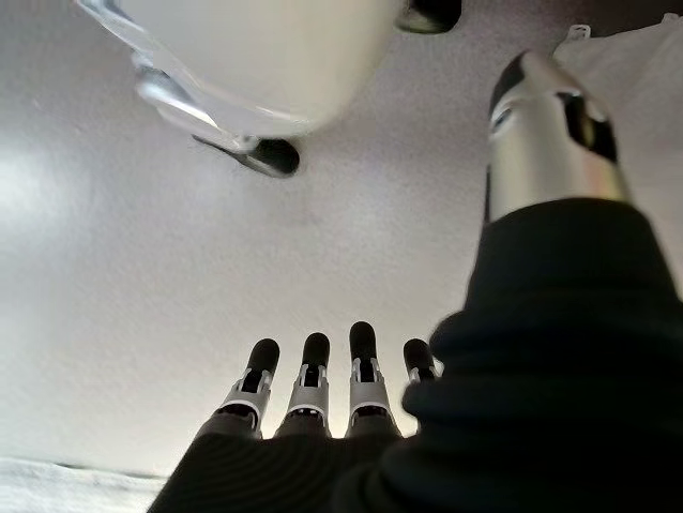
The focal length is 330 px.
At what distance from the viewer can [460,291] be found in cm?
55.1

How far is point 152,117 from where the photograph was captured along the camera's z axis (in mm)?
478

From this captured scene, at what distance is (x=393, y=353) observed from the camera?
570 mm

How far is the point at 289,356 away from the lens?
0.57 meters

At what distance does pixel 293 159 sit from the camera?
1.627 ft
